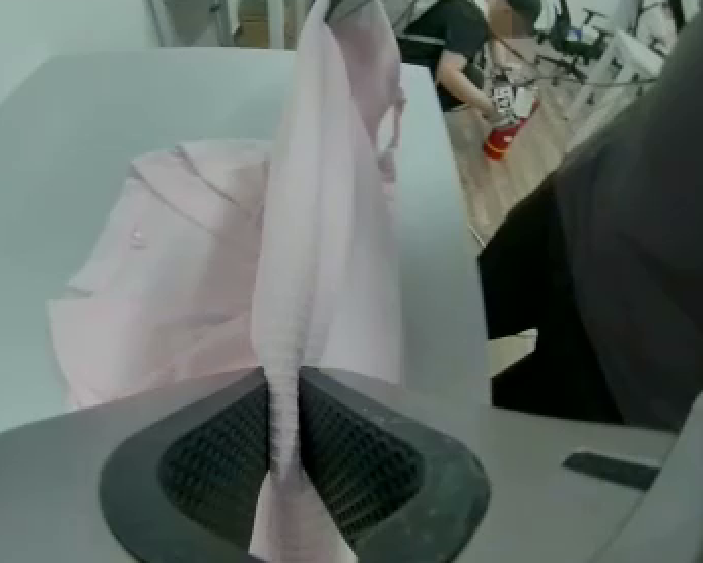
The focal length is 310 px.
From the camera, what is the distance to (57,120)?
1.177 ft

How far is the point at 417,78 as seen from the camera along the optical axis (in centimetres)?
55.7

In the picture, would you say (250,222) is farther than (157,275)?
Yes

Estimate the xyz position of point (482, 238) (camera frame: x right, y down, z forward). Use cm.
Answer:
(58.3, -17.4, 135.3)

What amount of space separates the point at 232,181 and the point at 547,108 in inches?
100.40

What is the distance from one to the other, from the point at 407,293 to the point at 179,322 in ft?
0.83

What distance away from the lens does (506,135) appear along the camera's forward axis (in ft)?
4.68

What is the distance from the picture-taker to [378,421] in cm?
8.2

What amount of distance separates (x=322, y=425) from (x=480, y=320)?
1.016 ft

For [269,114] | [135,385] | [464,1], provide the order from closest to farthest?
[135,385] < [269,114] < [464,1]

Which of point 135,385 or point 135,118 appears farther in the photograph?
point 135,118

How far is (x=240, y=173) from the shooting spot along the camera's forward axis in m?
0.38

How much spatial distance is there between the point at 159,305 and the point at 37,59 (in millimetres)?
837

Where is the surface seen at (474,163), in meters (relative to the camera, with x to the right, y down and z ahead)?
(0.667, -0.593, 1.539)

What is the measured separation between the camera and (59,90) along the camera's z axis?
38.8cm

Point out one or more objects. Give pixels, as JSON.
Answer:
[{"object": "shirt", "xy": [322, 214]}]

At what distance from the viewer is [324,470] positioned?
0.332 feet

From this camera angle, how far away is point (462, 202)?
1.423 ft
